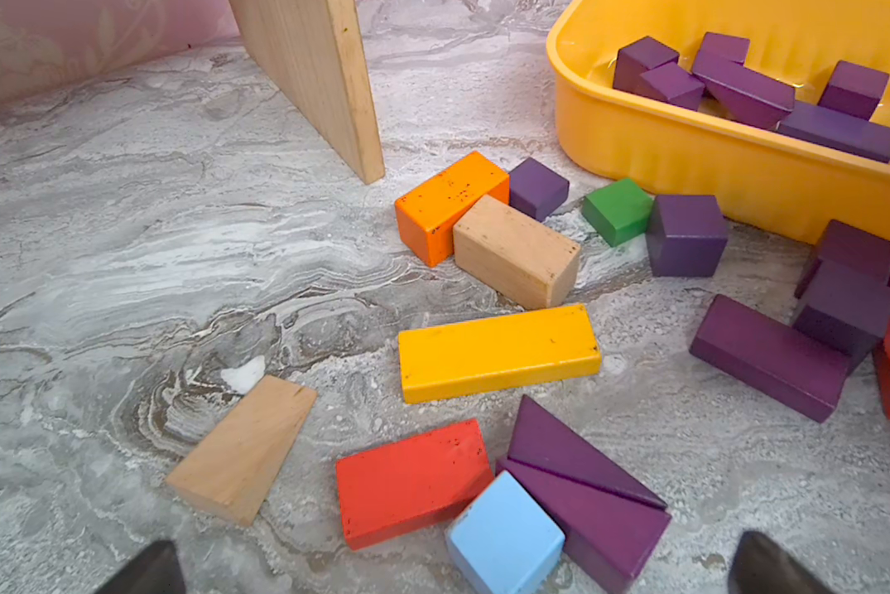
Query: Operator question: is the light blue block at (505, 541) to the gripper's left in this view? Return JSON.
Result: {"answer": false}
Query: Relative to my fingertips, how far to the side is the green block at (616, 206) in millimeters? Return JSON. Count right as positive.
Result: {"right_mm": 87}
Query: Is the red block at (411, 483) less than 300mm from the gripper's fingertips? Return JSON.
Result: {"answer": true}
